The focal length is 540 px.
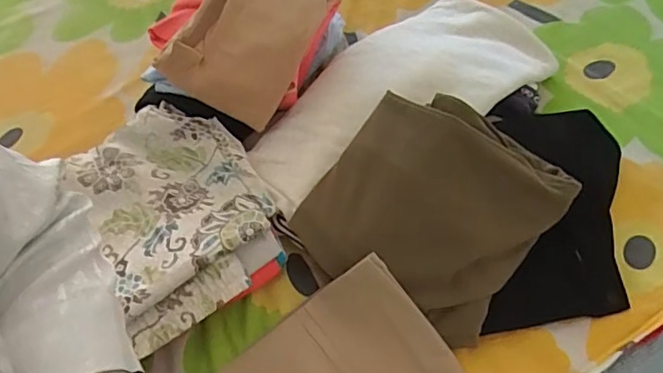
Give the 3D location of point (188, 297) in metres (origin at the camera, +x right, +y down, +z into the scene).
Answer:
(-0.159, 0.123, 0.600)

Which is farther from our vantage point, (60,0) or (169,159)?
(60,0)

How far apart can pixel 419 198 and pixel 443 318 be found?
137 mm

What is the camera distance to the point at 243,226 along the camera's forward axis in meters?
0.635

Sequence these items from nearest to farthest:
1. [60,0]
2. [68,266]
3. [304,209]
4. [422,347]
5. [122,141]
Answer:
[68,266] → [422,347] → [304,209] → [122,141] → [60,0]

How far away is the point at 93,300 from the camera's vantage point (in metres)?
0.314

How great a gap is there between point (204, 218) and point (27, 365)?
14.89 inches

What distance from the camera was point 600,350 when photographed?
0.595m

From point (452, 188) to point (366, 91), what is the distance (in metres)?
0.185

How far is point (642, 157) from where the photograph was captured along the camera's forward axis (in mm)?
716

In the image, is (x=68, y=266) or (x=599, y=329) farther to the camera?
(x=599, y=329)

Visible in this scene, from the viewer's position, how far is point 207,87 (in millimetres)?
710

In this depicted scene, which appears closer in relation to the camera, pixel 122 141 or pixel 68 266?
pixel 68 266

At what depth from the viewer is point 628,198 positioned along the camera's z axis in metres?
0.684

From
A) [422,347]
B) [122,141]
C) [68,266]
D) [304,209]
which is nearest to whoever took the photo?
[68,266]

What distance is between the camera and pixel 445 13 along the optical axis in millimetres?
832

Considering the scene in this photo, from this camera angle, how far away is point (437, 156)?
0.609m

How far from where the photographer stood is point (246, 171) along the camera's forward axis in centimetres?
68.6

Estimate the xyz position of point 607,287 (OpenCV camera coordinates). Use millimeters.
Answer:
(323, 118, 631)

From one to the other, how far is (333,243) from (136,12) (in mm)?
678

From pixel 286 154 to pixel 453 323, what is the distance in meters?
0.298

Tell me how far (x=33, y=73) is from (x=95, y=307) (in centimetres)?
79.5

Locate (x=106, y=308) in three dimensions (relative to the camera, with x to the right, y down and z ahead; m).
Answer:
(-0.131, 0.071, 0.314)
